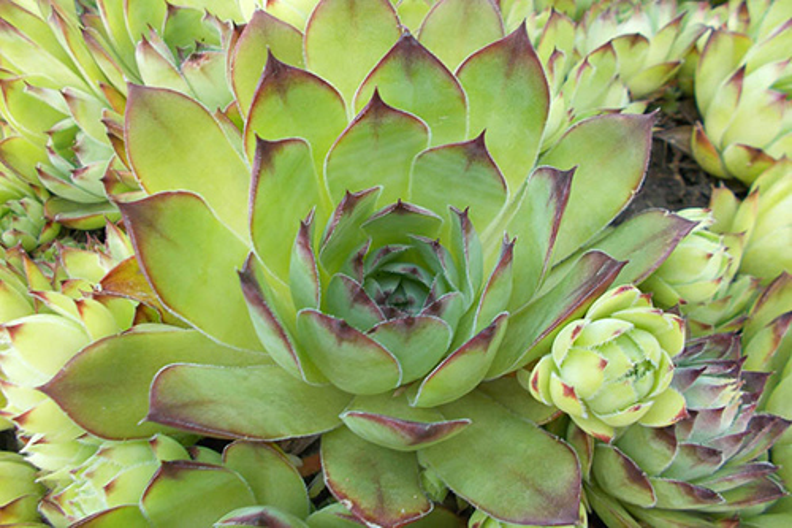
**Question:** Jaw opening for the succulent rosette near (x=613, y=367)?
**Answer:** 1.2 inches

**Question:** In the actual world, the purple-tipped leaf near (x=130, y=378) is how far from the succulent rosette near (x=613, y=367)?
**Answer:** 3.7 inches

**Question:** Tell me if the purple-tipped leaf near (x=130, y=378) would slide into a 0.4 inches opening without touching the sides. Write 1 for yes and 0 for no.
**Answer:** 0

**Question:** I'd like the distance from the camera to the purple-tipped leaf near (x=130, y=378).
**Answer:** 8.7 inches

